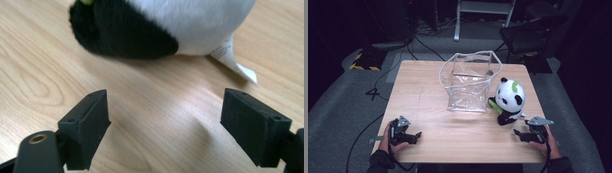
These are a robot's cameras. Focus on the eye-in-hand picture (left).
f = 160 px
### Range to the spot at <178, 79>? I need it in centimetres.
13 cm

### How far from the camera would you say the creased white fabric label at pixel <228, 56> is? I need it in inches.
5 in

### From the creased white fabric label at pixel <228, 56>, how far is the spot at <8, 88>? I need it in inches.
7 in

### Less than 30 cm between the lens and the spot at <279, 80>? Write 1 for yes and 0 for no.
1

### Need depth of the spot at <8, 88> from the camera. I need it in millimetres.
116 mm

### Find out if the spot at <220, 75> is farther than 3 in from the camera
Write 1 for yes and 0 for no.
1

